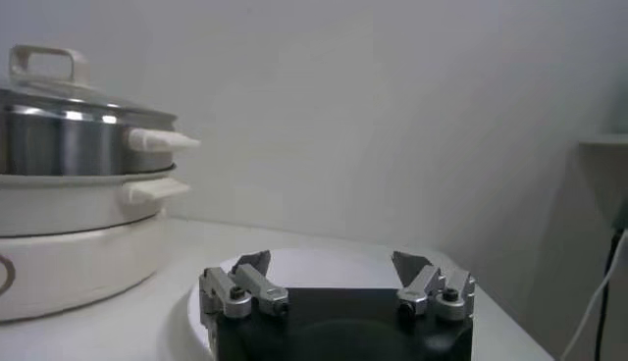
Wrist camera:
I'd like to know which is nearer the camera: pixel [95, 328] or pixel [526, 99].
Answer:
That would be pixel [95, 328].
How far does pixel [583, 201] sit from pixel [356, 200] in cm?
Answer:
About 49.4 centimetres.
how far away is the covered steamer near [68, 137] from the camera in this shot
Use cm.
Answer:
Looks like 29.9 centimetres.
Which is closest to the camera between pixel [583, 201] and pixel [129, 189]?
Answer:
Going with pixel [129, 189].
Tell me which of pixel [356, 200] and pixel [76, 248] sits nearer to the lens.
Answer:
Pixel [76, 248] is the nearer one.
